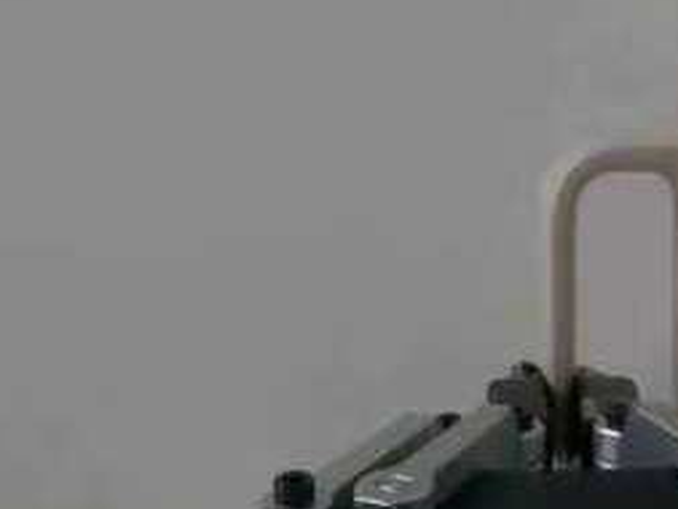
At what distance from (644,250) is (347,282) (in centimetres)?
19.6

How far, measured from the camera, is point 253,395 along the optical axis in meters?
0.617

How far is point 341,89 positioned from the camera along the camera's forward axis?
56.0 centimetres

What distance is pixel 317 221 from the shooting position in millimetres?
583

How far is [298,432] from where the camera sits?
2.032 feet

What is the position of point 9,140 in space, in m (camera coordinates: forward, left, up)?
(0.598, 0.203, 0.073)

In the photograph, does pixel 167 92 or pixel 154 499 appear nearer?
pixel 167 92

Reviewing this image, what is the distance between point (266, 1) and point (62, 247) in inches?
8.15

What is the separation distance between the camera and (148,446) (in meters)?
0.636

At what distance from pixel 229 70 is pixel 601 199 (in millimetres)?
250

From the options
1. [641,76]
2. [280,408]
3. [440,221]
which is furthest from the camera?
[280,408]

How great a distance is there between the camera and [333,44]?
0.554m

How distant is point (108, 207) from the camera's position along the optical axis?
60.0cm

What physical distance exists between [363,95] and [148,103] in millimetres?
134

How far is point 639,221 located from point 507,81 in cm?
12.4

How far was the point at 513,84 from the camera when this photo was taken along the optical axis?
542 mm

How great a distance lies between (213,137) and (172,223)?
0.204 feet

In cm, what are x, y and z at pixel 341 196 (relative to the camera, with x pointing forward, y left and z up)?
(57.6, -0.3, 3.7)

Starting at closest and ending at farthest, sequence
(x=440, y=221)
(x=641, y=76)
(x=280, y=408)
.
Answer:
1. (x=641, y=76)
2. (x=440, y=221)
3. (x=280, y=408)

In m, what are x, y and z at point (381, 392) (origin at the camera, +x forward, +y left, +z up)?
(0.604, -0.031, -0.092)

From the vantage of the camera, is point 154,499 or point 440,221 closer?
point 440,221

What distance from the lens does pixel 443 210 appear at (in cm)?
56.8
